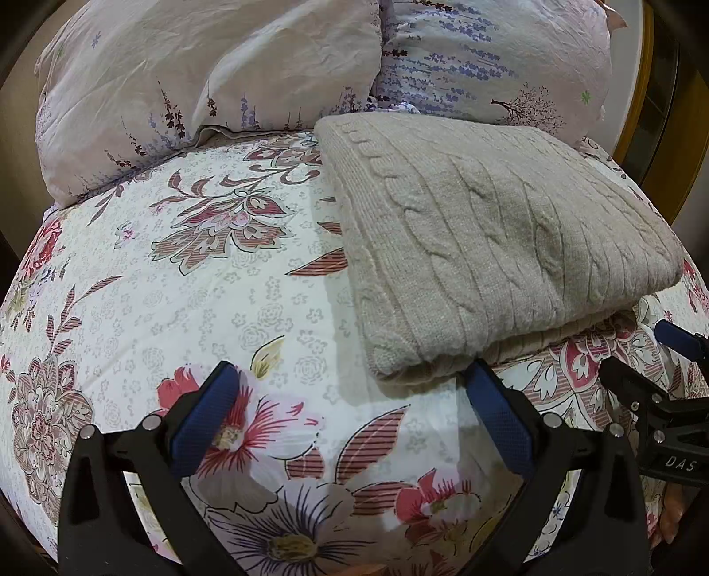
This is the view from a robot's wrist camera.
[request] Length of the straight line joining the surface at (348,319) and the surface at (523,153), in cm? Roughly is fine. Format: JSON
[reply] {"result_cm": 14}
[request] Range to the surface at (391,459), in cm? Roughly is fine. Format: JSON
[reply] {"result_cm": 9}
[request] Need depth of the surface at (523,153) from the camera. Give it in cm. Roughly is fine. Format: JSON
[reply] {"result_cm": 13}
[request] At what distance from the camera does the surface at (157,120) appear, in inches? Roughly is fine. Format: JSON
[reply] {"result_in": 8}
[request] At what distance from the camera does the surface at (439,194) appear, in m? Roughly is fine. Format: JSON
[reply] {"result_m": 0.09}
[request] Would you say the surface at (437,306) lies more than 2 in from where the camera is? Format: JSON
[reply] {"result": true}
